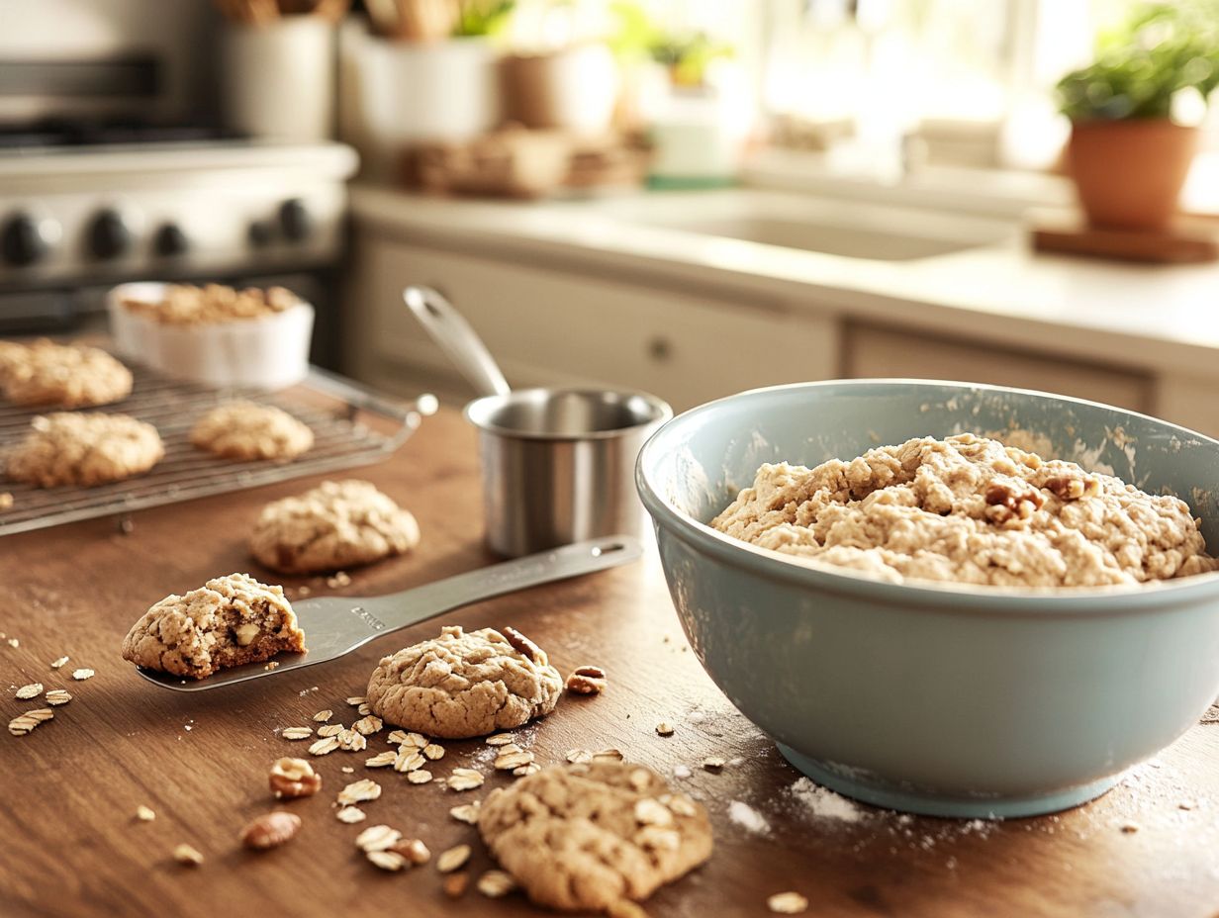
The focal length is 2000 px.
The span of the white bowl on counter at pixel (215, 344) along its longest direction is 10.4 cm.
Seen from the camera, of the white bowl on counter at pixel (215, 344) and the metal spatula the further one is the white bowl on counter.
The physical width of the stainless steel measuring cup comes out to 7.0 cm.
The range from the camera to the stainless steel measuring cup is 79.2 cm.
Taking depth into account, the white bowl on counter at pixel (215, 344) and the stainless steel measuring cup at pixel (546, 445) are 29.7 cm apart.
